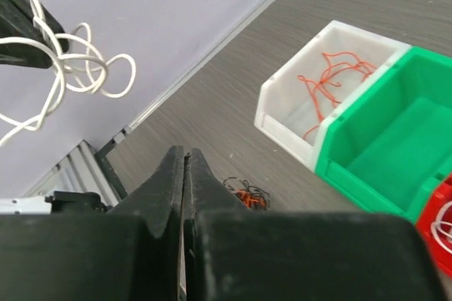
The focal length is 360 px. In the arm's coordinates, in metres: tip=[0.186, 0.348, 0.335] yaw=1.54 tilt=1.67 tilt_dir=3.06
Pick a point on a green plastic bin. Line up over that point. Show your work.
Green plastic bin: at (404, 136)
Spot straight below the gripper: below the picture
Offset right in the picture ≈ 0.132 m
Offset up in the picture ≈ 0.196 m
Picture right, in the arm's axes = (cos(yaw), sin(yaw)) = (cos(1.54), sin(1.54)) = (0.031, 1.000)
Picture up, in the arm's axes = (-sin(yaw), cos(yaw)) = (-1.000, 0.031)
Move = offset right * picture right + offset up * picture up = 0.132 * (0.031, 1.000) + 0.196 * (-1.000, 0.031) = (-0.192, 0.138) m
New position = tip + move = (0.186, 0.348) + (-0.192, 0.138) = (-0.006, 0.486) m
Distance to move = sqrt((-0.192)^2 + 0.138^2) = 0.236 m
Lined up before the move (within 0.02 m)? 0.236 >= 0.02, so no
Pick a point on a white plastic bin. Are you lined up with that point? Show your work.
White plastic bin: at (286, 112)
Spot straight below the gripper: below the picture
Offset right in the picture ≈ 0.007 m
Offset up in the picture ≈ 0.289 m
Picture right, in the arm's axes = (cos(yaw), sin(yaw)) = (cos(1.54), sin(1.54)) = (0.031, 1.000)
Picture up, in the arm's axes = (-sin(yaw), cos(yaw)) = (-1.000, 0.031)
Move = offset right * picture right + offset up * picture up = 0.007 * (0.031, 1.000) + 0.289 * (-1.000, 0.031) = (-0.289, 0.016) m
New position = tip + move = (0.186, 0.348) + (-0.289, 0.016) = (-0.103, 0.364) m
Distance to move = sqrt((-0.289)^2 + 0.016^2) = 0.289 m
Lined up (within 0.02 m)? 0.289 >= 0.02, so no
